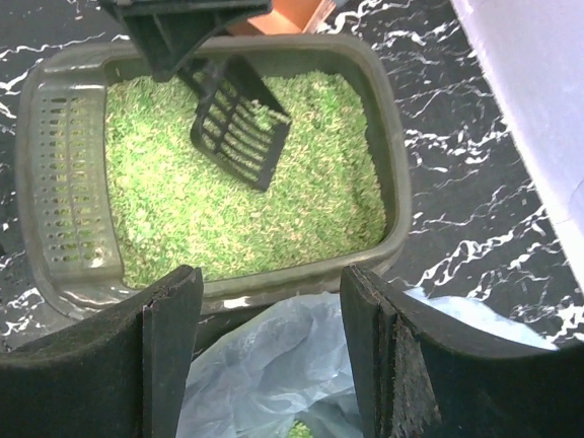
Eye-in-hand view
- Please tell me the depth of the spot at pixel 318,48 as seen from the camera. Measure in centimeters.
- Approximately 38.8 centimeters.
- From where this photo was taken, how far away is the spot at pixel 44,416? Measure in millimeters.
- Estimated at 63 millimeters.
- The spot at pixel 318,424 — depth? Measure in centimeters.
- 37.3 centimeters from the camera.
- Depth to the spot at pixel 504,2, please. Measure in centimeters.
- Depth: 50.9 centimeters.
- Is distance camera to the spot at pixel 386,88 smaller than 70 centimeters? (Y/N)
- Y.
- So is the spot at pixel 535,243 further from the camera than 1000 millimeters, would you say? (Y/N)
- N.
